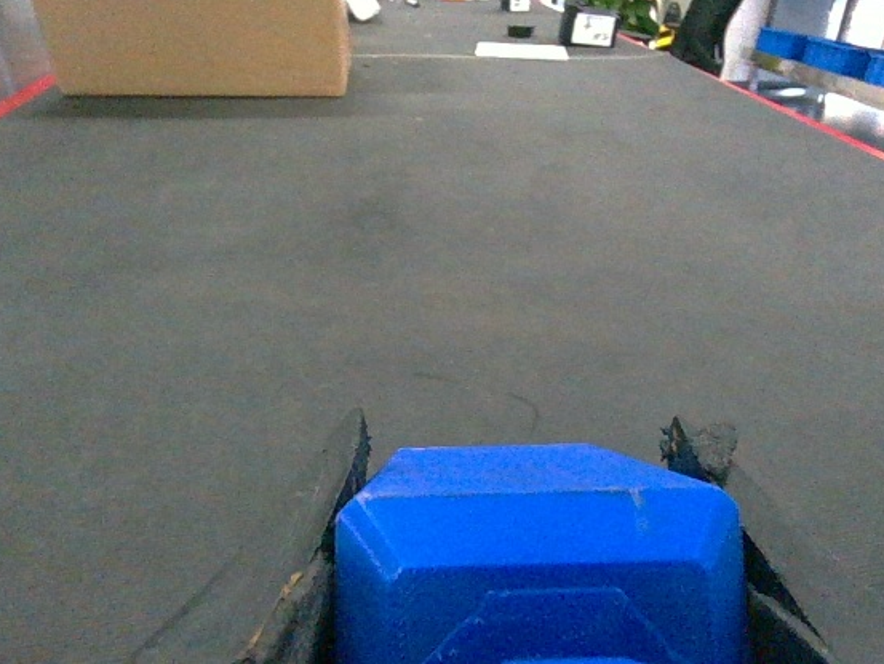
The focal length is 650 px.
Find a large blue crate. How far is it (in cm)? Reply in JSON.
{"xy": [478, 556], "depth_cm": 6.3}
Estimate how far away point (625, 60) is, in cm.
150.2
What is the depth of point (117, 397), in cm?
43.4
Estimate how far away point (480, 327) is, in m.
0.520
